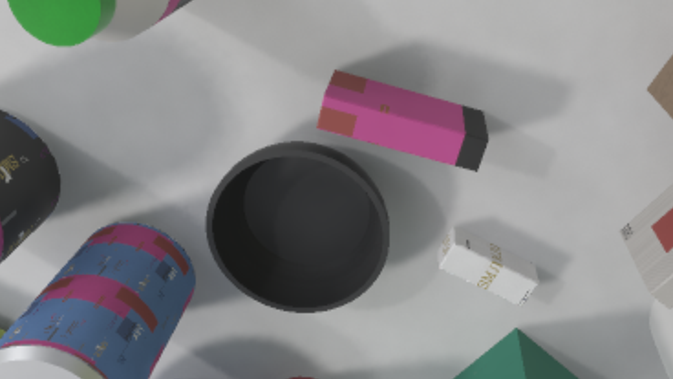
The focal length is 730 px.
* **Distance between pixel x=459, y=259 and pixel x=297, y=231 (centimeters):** 9.1
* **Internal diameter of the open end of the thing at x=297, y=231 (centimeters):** 8.7
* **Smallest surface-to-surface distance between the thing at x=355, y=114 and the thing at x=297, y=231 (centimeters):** 1.5
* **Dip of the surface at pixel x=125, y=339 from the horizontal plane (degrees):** 90
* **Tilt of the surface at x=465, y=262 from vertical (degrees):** 89
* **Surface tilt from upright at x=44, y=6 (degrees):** 90
